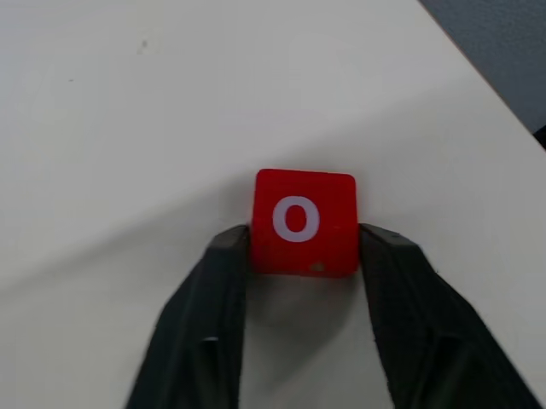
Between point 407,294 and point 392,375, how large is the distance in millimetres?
22

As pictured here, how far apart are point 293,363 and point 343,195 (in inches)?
1.93

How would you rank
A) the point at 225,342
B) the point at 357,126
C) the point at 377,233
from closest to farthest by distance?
1. the point at 225,342
2. the point at 377,233
3. the point at 357,126

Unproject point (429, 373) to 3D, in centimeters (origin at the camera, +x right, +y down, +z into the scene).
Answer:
(3.0, 3.2, 6.3)

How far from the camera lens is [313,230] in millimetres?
94

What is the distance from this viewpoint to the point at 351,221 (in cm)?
9.5

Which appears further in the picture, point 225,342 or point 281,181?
point 281,181

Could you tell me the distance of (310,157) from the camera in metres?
0.116

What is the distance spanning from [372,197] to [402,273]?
46mm

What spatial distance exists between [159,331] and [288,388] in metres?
0.044

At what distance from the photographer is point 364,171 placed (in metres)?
0.114

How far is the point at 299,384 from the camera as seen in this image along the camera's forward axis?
0.293 ft

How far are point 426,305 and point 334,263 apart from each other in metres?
0.032

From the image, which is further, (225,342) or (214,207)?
(214,207)

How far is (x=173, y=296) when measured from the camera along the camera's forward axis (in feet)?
0.224

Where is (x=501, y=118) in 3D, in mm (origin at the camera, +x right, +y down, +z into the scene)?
(87, -32, 124)

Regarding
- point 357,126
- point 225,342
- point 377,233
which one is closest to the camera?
point 225,342

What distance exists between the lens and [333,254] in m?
0.093

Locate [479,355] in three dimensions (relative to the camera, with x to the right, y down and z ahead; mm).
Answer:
(36, 26, 58)

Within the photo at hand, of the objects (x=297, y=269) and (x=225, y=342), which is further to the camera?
(x=297, y=269)

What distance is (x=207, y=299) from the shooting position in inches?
2.57

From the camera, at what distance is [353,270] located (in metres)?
0.093

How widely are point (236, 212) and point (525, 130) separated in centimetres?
10.9
